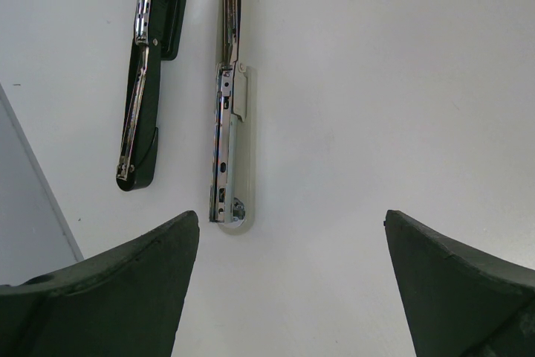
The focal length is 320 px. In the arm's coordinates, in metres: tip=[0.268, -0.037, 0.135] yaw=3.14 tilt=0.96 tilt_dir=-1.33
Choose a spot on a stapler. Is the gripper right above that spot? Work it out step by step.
Stapler: pixel (158, 18)
Going straight down, the gripper lands at: (342, 207)
Gap right in the picture ~ -0.164 m
Gap up in the picture ~ 0.175 m
Picture right, in the arm's axes = (cos(yaw), sin(yaw)) = (cos(3.14), sin(3.14)) = (-1.000, 0.002)
Picture up, in the arm's axes = (-sin(yaw), cos(yaw)) = (-0.002, -1.000)
Move = gap right * picture right + gap up * picture up = -0.164 * (-1.000, 0.002) + 0.175 * (-0.002, -1.000) = (0.164, -0.175) m
New position = tip + move = (0.268, -0.037) + (0.164, -0.175) = (0.432, -0.212) m
Distance to move = sqrt(0.164**2 + (-0.175)**2) = 0.240 m
Lined up (within 0.02 m)? 0.240 >= 0.02, so no
